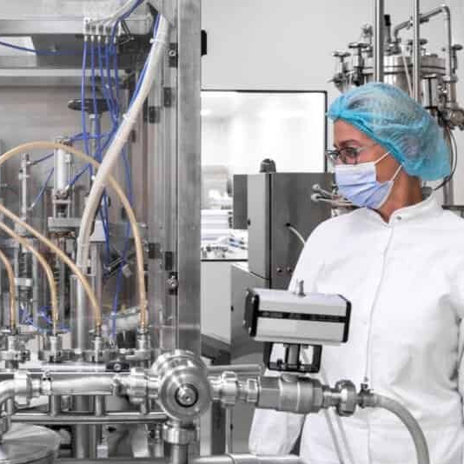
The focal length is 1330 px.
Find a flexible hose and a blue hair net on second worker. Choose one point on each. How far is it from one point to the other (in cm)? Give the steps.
Flexible hose: at (114, 160), depth ≈ 336.5 cm
Blue hair net on second worker: at (396, 127), depth ≈ 311.4 cm
Gap in the image plane ≈ 66.7 cm
Depth gap = 336.5 - 311.4 = 25.1 cm
Straight-line distance = √(gap in the image plane² + depth gap²) = √(66.7² + 25.1²) = 71.3 cm
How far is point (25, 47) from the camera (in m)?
3.531
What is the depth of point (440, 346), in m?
2.983
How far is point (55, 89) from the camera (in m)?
3.554
